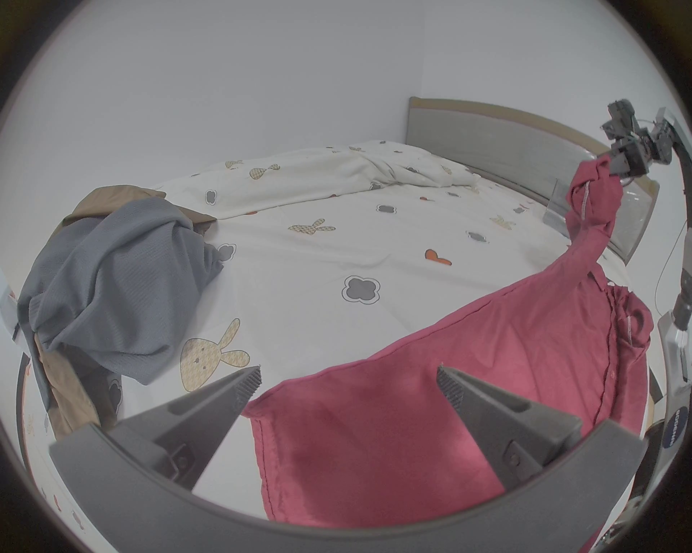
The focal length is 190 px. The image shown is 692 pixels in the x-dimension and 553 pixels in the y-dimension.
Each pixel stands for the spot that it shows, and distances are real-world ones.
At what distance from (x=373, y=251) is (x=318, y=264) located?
0.270 ft

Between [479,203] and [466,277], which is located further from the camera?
[479,203]

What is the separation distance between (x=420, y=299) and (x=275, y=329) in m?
0.158

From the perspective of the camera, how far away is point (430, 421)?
0.103 m

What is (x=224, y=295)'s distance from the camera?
20.9cm

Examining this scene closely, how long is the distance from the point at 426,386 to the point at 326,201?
42.0 centimetres

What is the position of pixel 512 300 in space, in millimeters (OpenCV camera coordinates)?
(201, 27, 178)

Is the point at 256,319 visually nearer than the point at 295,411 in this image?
No

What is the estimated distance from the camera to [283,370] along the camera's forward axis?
145 millimetres

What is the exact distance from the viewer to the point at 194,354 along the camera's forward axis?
149 mm

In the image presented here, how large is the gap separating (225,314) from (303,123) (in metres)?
0.947

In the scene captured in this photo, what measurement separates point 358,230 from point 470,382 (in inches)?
11.32

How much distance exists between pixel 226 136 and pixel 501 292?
39.46 inches

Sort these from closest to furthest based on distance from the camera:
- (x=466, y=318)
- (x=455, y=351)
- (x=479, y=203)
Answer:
(x=455, y=351) → (x=466, y=318) → (x=479, y=203)

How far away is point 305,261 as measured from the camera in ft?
0.832

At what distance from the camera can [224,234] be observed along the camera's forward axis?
0.320m

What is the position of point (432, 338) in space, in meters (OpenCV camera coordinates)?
(0.079, 0.055, 0.156)

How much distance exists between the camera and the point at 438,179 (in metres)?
0.517

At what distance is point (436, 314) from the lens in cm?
18.6

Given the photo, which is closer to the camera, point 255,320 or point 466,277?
point 255,320

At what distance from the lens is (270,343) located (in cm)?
16.4

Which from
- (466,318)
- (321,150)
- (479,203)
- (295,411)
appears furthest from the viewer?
(321,150)

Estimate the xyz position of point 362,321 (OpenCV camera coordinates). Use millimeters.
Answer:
(17, 43, 183)
